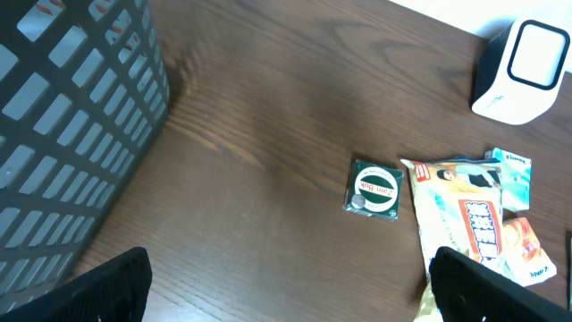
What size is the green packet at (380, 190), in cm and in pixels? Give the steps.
Physical size ≈ 6.4 cm
Opposite edges: (348, 184), (399, 194)
Apparent size = √((399 - 348)² + (194 - 184)²) = 52 px
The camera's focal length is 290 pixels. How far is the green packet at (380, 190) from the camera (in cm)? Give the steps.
Depth = focal length × physical size / apparent size = 290 × 6.4 / 52 = 35.7 cm
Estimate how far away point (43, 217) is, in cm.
20.6
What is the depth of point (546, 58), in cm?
38.4
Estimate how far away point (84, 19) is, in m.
0.17
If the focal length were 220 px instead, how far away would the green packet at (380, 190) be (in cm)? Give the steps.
Depth = focal length × physical size / apparent size = 220 × 6.4 / 52 = 27.1 cm
